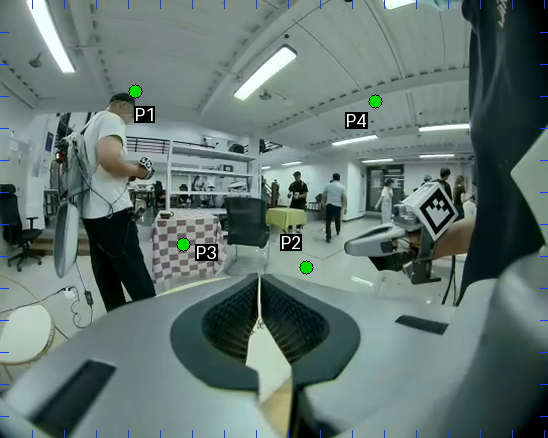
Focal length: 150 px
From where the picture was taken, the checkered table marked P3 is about 1.4 m away.
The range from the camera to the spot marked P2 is 2.3 m.
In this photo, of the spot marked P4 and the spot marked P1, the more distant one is the spot marked P4.
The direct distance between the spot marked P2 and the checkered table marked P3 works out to 1.8 m.
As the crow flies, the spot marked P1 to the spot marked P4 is 5.1 m.
